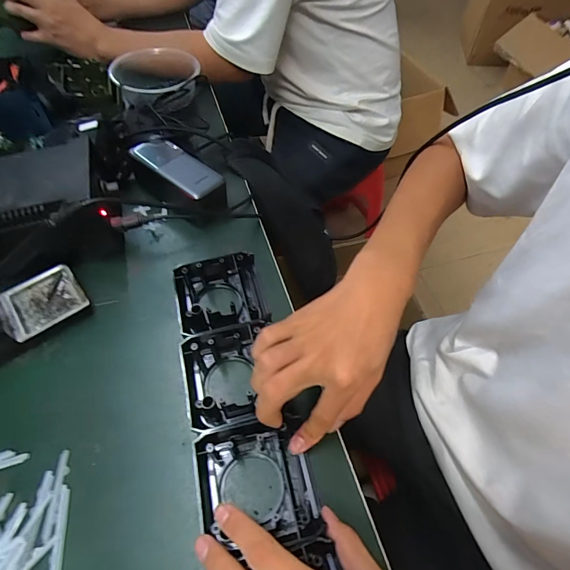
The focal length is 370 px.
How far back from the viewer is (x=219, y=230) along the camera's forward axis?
478mm

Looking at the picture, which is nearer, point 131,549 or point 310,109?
point 131,549

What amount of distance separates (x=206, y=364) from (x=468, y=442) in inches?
11.09

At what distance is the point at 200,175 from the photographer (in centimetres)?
45.3

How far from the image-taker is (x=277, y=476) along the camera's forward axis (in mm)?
313

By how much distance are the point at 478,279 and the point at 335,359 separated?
4.070ft

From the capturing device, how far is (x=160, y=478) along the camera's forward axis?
1.033 ft

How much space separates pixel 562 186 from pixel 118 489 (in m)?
0.429

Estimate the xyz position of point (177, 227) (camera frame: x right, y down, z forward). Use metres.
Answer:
(-0.136, -0.073, 0.475)

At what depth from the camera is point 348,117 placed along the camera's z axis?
797 millimetres

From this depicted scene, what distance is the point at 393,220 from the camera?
359 mm

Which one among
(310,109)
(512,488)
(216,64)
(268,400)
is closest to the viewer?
(268,400)

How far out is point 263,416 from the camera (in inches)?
11.00

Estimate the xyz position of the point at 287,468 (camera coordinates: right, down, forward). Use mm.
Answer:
(2, 155, 315)

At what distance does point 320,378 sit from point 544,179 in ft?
0.845

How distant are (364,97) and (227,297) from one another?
0.590 meters

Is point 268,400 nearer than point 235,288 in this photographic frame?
Yes

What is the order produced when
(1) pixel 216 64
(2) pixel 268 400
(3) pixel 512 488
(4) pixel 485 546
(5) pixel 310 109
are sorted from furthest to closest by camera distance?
(5) pixel 310 109 → (1) pixel 216 64 → (4) pixel 485 546 → (3) pixel 512 488 → (2) pixel 268 400

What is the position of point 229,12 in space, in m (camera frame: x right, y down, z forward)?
(-0.085, -0.412, 0.564)

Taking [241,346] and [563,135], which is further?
[241,346]

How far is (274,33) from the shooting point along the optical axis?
0.598 meters

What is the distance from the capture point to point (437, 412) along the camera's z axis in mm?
432

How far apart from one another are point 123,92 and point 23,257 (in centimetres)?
30.0
